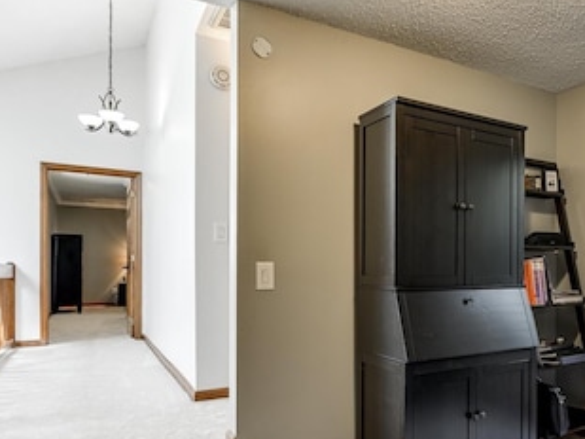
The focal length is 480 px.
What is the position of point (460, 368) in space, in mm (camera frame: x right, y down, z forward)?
(833, 731, 2193)

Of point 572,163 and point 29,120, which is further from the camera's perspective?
point 29,120

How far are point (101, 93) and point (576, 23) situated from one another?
526 cm

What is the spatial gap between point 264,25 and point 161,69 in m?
2.84

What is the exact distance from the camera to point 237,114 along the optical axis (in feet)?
7.89

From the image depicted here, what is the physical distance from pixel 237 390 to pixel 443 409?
1.00 metres

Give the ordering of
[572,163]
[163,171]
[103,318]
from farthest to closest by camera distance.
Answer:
[103,318], [163,171], [572,163]

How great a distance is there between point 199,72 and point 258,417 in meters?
2.29

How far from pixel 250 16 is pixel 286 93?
0.39m

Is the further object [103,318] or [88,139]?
[103,318]

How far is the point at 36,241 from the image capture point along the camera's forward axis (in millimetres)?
5780

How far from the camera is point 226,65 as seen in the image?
11.4ft

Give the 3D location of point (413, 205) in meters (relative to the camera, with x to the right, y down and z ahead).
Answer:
(0.59, -0.06, 2.25)

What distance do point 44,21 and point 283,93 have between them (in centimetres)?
371

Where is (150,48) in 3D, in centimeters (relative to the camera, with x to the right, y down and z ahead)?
(-156, -193, 605)

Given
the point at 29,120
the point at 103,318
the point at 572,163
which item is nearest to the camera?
the point at 572,163

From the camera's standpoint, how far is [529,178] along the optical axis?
120 inches

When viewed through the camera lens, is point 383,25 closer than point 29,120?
Yes

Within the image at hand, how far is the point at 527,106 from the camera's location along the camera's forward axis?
10.5 feet

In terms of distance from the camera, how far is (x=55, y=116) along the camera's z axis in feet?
19.6

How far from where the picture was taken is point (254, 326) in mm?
2341

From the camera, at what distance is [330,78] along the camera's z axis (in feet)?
8.53

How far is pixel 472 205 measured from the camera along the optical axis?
2383mm
